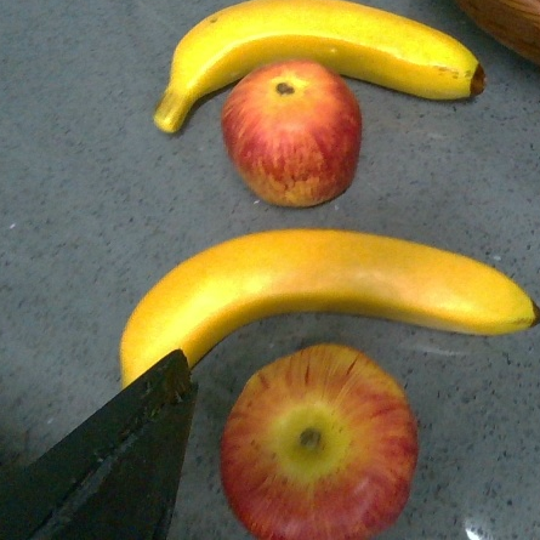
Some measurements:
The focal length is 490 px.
closer to the fingers: the curved banana at (257, 276) or the apple at (319, 437) That would be the apple.
